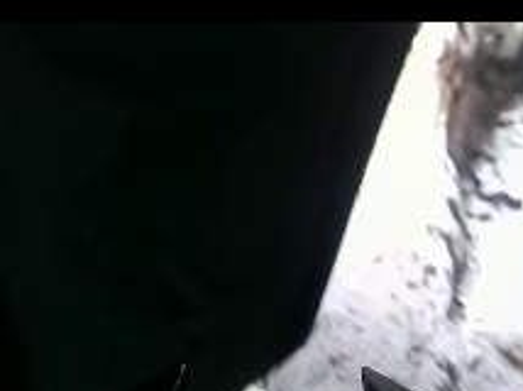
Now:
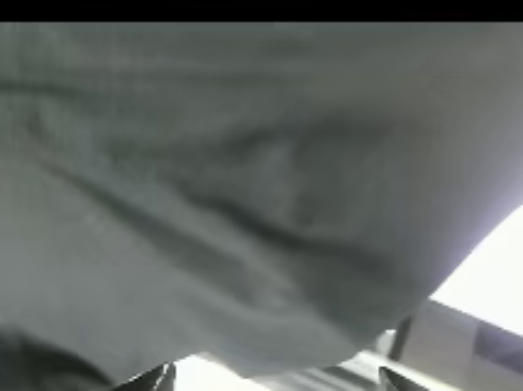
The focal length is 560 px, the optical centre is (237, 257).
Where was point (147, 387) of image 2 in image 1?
on the gripper
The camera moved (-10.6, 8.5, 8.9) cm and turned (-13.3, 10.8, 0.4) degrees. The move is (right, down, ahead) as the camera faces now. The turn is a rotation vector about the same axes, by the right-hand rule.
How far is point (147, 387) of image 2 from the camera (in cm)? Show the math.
Match in image 1: it moves with the camera, so can't triangulate
Estimated depth ≈ 17.0 cm
